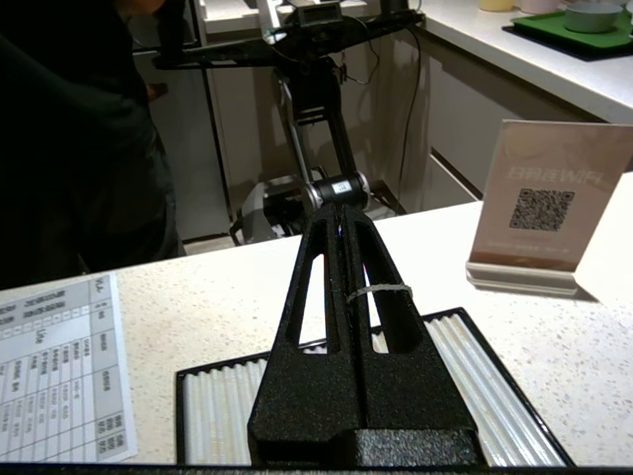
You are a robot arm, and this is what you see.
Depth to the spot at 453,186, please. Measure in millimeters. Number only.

1340

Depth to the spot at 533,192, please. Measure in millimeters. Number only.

373

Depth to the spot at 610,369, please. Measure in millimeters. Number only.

344

